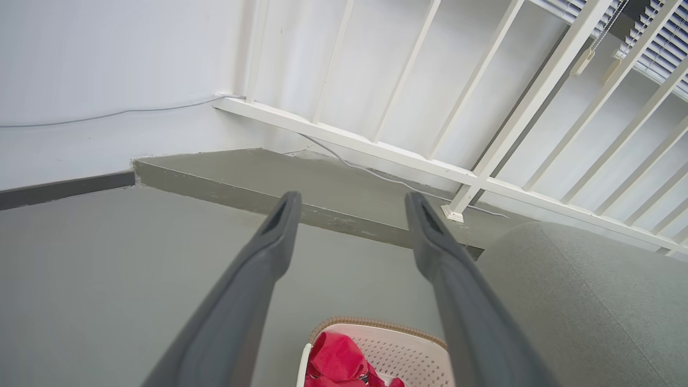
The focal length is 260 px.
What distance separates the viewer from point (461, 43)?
2.763 ft

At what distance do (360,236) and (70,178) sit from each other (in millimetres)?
720

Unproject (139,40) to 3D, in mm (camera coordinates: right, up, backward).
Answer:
(-403, 286, -496)

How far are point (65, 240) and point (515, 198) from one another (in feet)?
3.961

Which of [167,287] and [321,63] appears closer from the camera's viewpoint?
[167,287]

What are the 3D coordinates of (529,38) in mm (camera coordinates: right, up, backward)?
(605, 480, -833)

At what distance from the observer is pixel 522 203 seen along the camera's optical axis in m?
1.114

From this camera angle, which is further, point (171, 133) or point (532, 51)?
point (532, 51)

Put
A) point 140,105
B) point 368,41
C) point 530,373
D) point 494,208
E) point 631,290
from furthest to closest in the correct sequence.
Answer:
point 494,208 > point 368,41 > point 140,105 > point 631,290 > point 530,373

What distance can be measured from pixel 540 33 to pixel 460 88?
0.291m

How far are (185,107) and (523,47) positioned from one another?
3.421 ft

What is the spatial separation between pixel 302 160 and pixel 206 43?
436mm

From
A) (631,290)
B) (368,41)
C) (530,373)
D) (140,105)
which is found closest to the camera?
(530,373)

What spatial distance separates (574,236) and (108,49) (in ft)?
3.278

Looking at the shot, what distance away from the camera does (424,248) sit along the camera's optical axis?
0.083 meters

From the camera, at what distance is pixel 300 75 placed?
2.687 ft

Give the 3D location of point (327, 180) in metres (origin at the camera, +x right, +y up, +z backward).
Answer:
(-0.055, 0.015, -0.856)

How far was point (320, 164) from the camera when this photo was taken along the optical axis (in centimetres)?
92.1

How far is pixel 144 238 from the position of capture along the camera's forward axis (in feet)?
1.837

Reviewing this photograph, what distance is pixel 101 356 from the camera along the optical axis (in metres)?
0.379

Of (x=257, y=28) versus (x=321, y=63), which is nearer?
(x=257, y=28)

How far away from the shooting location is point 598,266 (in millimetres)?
462

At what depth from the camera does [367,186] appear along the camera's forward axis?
0.914 metres
